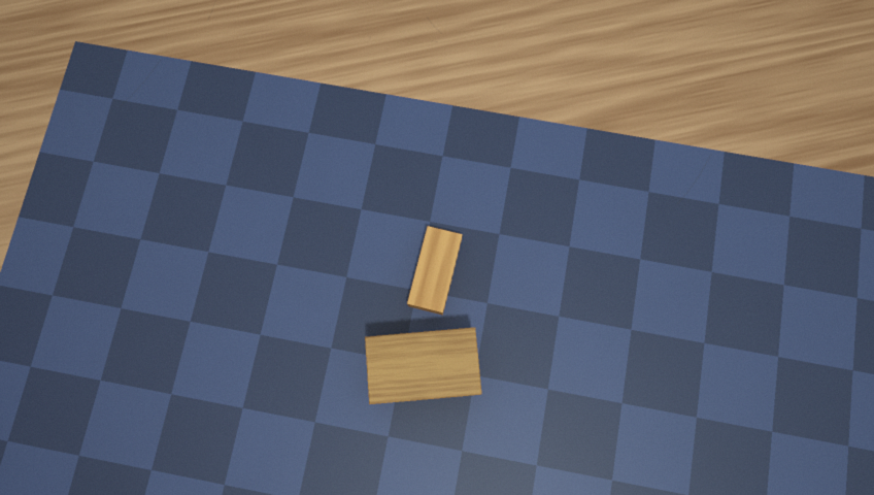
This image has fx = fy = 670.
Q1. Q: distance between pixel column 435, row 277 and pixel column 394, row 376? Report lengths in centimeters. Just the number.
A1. 5.3

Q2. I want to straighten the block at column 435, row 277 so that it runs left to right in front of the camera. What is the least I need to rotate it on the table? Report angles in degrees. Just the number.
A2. 76

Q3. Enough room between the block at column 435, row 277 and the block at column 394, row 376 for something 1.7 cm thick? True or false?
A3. False.

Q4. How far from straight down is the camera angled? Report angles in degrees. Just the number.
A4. 12

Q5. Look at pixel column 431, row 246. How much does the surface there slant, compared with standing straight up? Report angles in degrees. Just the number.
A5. 90

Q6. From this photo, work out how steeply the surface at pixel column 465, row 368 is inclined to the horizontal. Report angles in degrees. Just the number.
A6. 0

